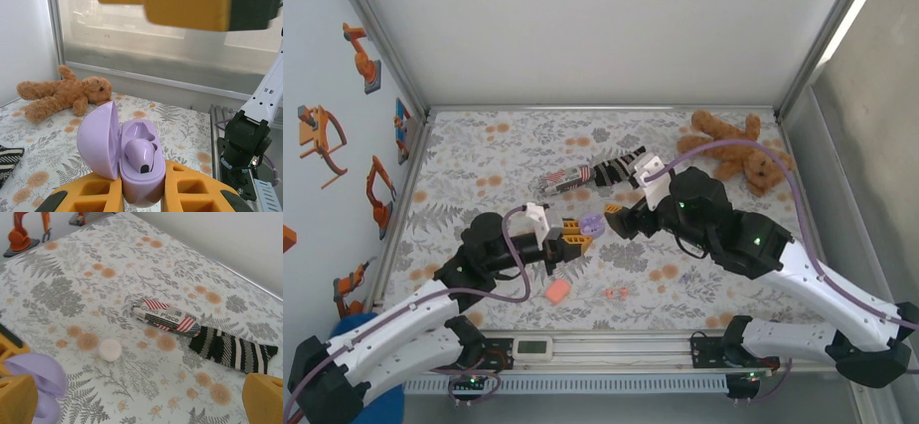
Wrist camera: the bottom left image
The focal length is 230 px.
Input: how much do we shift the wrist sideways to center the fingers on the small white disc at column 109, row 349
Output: Left: 6.0cm
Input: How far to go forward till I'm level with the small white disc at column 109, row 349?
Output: About 30.4cm
